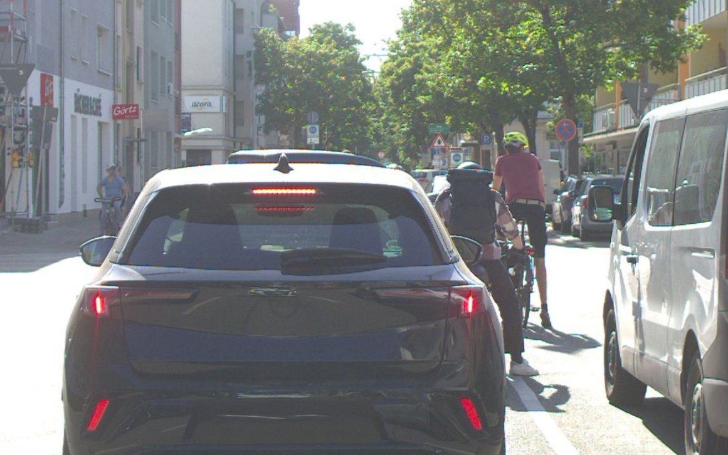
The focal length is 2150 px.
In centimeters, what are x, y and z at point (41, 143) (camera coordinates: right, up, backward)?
(-759, 196, -5047)

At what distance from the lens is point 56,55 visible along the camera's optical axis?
170ft

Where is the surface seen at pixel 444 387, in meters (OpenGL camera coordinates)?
(0.31, -0.61, -8.23)

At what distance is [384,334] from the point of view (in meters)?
8.18

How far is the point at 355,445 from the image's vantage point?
823 cm

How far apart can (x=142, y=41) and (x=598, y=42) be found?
1708cm

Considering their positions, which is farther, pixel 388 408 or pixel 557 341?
pixel 557 341

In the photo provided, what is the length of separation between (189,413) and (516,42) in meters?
54.0

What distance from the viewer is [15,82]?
50.4 metres

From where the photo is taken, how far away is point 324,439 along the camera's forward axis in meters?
8.08

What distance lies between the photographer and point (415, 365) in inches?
321

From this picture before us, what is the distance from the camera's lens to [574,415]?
44.2 feet

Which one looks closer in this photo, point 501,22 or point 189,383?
point 189,383

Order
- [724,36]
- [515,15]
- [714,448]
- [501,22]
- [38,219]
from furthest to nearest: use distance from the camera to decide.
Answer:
[724,36] → [501,22] → [515,15] → [38,219] → [714,448]

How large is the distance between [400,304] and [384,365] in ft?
0.78

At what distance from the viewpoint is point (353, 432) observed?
26.6ft

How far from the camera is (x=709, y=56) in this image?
71540mm

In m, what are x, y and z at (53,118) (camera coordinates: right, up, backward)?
(-7.37, 2.58, -50.84)

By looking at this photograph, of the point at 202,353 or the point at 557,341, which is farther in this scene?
the point at 557,341

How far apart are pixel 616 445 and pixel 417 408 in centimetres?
419

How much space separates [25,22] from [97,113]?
8.64 meters

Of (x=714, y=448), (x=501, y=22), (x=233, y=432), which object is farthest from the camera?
(x=501, y=22)

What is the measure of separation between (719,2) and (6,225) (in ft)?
104
